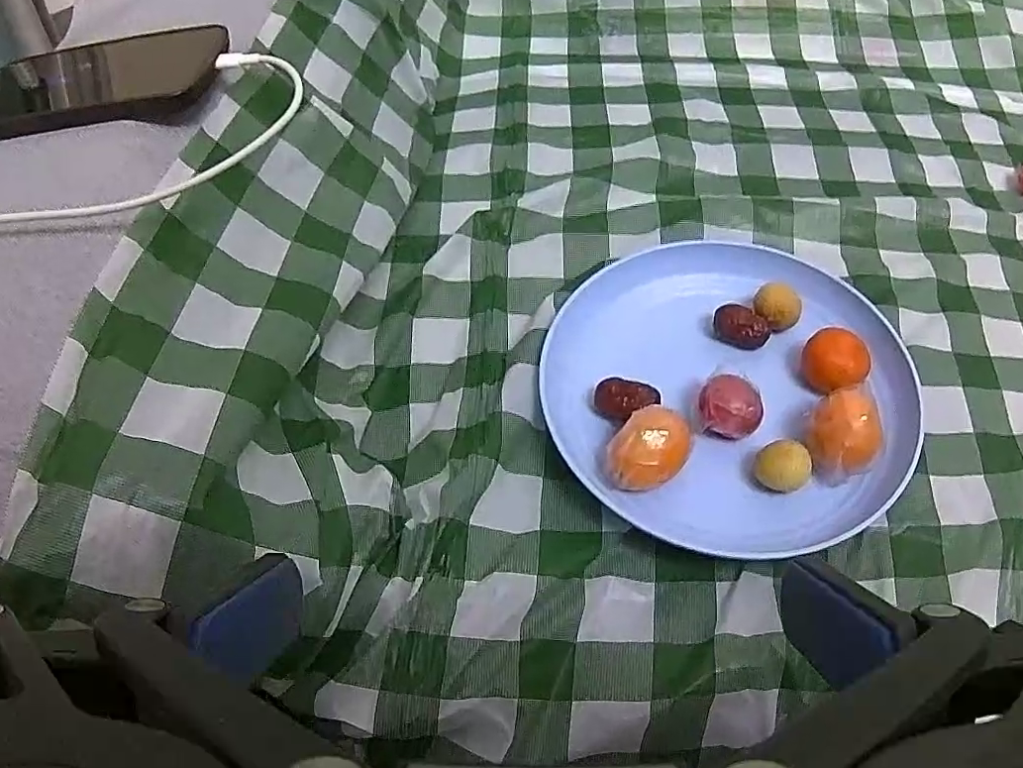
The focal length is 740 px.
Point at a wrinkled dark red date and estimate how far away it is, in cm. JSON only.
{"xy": [615, 398], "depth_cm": 36.4}
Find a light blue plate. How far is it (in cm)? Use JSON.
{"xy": [643, 318], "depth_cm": 40.9}
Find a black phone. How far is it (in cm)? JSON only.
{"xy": [148, 76], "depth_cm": 31.5}
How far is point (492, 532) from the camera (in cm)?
32.5
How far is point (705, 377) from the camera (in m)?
0.387
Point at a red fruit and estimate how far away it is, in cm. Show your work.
Location: (730, 407)
Edge pixels: (699, 396), (761, 416)
Apparent size = sqrt((761 - 699)^2 + (416 - 396)^2) = 65 px
Real size ≈ 3.3 cm
Depth = focal length * real size / apparent size = 740 * 3.3 / 65 = 37.6 cm
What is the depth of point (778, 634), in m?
0.294
